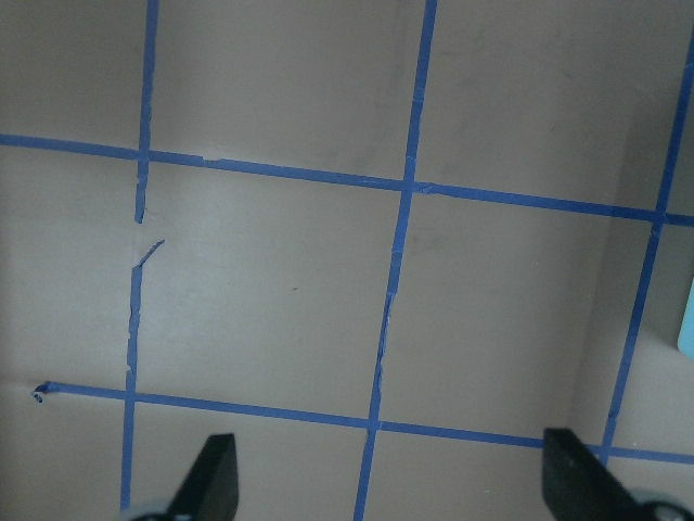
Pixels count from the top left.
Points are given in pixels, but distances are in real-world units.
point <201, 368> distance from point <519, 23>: 0.441 metres
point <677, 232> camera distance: 0.473 metres
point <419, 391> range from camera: 0.503 metres
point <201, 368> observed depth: 0.502 metres
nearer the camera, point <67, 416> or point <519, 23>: Point <519, 23>
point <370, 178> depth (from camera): 0.468 metres
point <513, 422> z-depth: 0.508 metres
